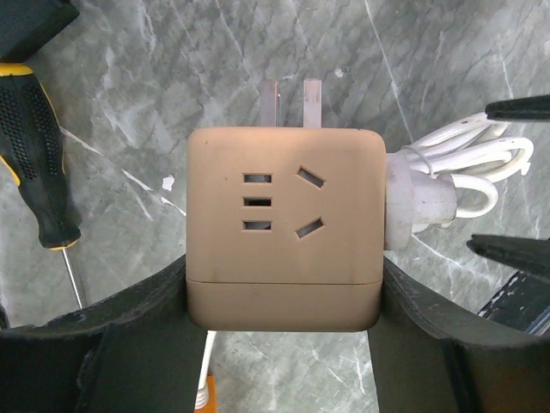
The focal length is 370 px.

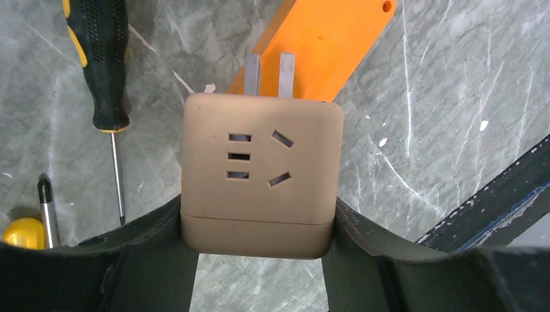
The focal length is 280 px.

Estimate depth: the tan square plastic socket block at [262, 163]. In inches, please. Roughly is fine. Close to 4 inches.
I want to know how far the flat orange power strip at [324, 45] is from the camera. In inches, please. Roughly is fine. Close to 6 inches.
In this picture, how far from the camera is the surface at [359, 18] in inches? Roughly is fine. It's roughly 6 inches from the lens.
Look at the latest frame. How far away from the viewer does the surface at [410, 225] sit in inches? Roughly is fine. 11 inches.
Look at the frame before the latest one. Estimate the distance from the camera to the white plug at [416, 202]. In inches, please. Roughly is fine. It's about 4 inches away.
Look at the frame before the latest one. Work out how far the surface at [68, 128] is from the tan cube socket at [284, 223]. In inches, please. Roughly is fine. Looks like 6 inches.
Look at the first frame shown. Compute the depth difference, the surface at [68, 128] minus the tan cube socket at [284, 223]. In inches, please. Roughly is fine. 3 inches farther.
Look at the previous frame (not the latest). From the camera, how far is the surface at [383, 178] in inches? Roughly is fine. It's about 4 inches away.
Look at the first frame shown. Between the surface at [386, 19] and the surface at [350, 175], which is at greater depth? That's the surface at [386, 19].
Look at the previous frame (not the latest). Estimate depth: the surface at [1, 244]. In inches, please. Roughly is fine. Roughly 8 inches from the viewpoint.
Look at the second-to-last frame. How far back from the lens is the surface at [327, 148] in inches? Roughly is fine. Roughly 4 inches.
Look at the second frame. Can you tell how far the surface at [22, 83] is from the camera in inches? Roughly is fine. The camera is 6 inches from the surface at [22, 83].
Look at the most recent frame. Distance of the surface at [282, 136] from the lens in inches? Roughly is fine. 4 inches or so.
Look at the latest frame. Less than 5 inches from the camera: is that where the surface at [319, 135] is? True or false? True
